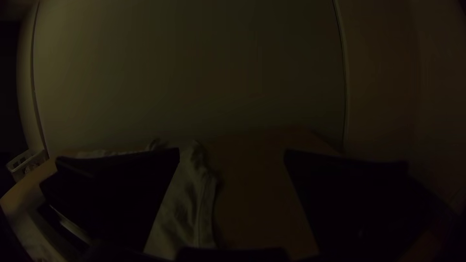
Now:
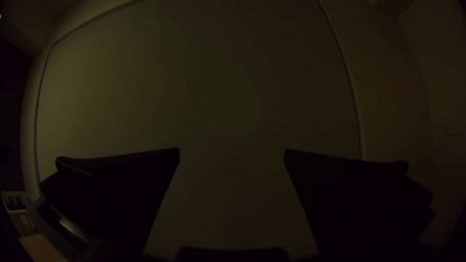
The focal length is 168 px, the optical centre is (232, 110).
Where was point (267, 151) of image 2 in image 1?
[246, 9]
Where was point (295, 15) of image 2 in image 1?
out of view
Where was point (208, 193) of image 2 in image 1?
[195, 48]
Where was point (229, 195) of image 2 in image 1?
[215, 47]
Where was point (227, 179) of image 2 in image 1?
[212, 32]
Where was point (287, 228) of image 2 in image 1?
[273, 87]
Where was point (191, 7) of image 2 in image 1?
out of view
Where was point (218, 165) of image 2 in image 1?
[204, 21]
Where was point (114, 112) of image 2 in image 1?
[111, 6]
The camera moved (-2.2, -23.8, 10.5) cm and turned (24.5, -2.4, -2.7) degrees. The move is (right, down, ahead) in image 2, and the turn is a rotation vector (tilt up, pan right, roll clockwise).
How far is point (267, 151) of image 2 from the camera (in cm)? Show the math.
Same point in image 1: (246, 9)
Lens distortion: too large to triangulate
Estimated depth ≈ 50.4 cm
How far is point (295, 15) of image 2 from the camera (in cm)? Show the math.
Same point in image 1: out of view, so can't triangulate
Estimated depth ≈ 61.9 cm
